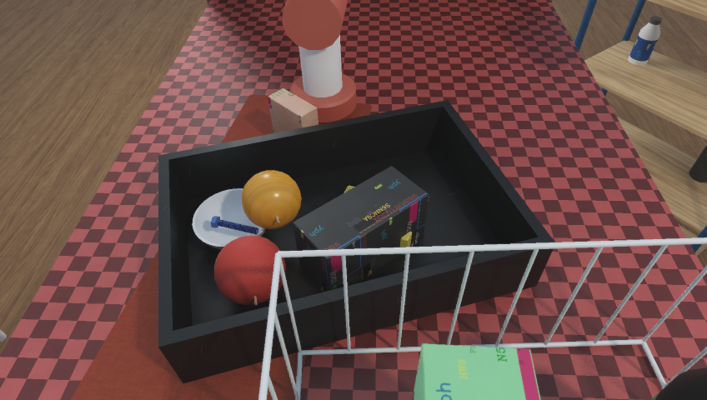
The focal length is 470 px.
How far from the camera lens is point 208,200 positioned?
573mm

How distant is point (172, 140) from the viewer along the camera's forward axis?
716 millimetres

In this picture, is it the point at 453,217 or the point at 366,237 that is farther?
the point at 453,217

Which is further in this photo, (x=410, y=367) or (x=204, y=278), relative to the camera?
(x=204, y=278)

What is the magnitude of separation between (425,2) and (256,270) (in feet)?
2.635

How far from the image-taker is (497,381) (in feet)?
0.885

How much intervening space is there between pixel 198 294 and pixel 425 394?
1.080 feet

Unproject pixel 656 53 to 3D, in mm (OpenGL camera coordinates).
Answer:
(975, 471, -1517)

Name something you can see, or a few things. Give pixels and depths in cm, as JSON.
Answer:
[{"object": "box", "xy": [361, 227], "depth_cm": 48.0}, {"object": "bolt", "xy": [232, 225], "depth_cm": 53.1}]

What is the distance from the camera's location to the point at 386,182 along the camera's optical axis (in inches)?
20.64

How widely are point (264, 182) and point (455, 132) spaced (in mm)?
261

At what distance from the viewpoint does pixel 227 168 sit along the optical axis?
1.973ft

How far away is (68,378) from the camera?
0.460 m

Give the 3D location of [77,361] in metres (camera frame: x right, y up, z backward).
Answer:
(-0.277, -0.162, -0.473)

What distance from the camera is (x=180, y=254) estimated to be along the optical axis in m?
0.512

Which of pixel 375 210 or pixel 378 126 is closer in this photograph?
pixel 375 210

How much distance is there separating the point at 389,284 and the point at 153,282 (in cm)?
27.8

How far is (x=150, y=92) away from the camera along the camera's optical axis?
242.0 cm
